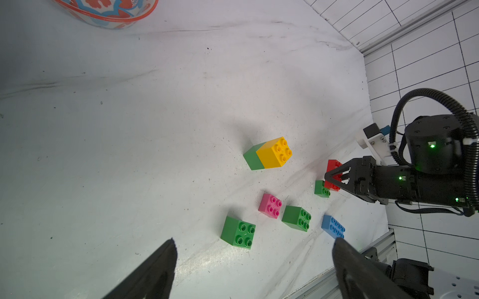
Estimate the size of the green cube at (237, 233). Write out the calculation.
True span ≈ 4.6 cm
Opposite edges: (223, 228), (252, 238)
Span in the image = sqrt((252 - 223)^2 + (238 - 228)^2) = 31 px
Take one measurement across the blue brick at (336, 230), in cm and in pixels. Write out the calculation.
True span ≈ 6.6 cm
Opposite edges: (323, 219), (344, 237)
Span in the image = sqrt((344 - 323)^2 + (237 - 219)^2) = 28 px
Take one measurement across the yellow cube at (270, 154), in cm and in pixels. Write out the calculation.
True span ≈ 4.6 cm
Opposite edges: (260, 160), (288, 147)
Span in the image = sqrt((288 - 260)^2 + (160 - 147)^2) = 31 px
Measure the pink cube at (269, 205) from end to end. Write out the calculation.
True span ≈ 3.7 cm
Opposite edges: (261, 202), (280, 209)
Span in the image = sqrt((280 - 261)^2 + (209 - 202)^2) = 20 px
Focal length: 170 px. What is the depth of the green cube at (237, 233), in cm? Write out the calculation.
Distance from the camera = focal length * true span / span in the image = 170 * 4.6 / 31 = 25.2 cm
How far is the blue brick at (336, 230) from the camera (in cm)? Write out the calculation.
Distance from the camera = focal length * true span / span in the image = 170 * 6.6 / 28 = 40.1 cm
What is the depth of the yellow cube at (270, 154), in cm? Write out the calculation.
Distance from the camera = focal length * true span / span in the image = 170 * 4.6 / 31 = 25.2 cm
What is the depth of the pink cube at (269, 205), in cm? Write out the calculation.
Distance from the camera = focal length * true span / span in the image = 170 * 3.7 / 20 = 31.4 cm
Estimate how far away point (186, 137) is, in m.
0.247
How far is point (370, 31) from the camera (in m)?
0.670
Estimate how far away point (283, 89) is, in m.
0.393
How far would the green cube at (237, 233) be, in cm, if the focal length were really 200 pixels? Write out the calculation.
Distance from the camera = focal length * true span / span in the image = 200 * 4.6 / 31 = 29.7 cm
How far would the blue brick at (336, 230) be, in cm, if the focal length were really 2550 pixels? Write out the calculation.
Distance from the camera = focal length * true span / span in the image = 2550 * 6.6 / 28 = 601.1 cm
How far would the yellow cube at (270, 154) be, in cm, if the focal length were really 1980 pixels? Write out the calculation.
Distance from the camera = focal length * true span / span in the image = 1980 * 4.6 / 31 = 293.8 cm
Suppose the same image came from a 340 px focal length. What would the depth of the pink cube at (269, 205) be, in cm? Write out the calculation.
Distance from the camera = focal length * true span / span in the image = 340 * 3.7 / 20 = 62.9 cm
